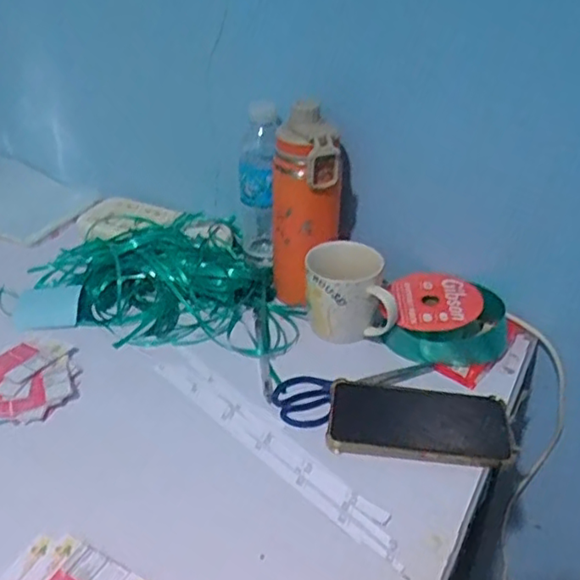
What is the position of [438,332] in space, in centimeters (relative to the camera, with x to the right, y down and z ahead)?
(15.6, 4.5, 64.9)

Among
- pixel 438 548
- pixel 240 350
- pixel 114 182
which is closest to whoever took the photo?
pixel 438 548

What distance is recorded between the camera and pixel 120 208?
919 mm

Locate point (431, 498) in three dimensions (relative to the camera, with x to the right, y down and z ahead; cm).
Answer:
(12.0, 17.7, 52.7)

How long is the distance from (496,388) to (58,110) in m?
0.758

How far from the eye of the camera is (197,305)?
0.745m

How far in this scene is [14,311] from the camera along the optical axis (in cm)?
75.5

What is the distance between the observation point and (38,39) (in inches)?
35.55

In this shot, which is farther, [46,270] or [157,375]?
[46,270]

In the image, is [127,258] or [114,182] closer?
[127,258]

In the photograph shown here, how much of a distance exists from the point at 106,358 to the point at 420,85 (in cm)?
42.6

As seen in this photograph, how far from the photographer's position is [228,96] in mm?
774

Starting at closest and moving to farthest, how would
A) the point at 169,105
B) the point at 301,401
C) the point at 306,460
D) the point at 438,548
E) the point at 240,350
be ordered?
the point at 438,548, the point at 306,460, the point at 301,401, the point at 240,350, the point at 169,105

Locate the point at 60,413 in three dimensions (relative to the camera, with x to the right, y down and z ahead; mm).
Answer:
(-227, 122, 612)

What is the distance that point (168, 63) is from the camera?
2.676 feet

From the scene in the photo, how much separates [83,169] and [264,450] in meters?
0.628

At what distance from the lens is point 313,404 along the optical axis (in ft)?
2.035

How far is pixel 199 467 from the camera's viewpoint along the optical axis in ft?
1.843

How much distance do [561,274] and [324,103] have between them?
0.996 ft

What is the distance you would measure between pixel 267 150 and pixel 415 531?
441 millimetres

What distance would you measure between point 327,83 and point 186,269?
0.280 metres

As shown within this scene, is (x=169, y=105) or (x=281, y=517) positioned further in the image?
(x=169, y=105)

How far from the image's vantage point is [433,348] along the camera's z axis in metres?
0.653
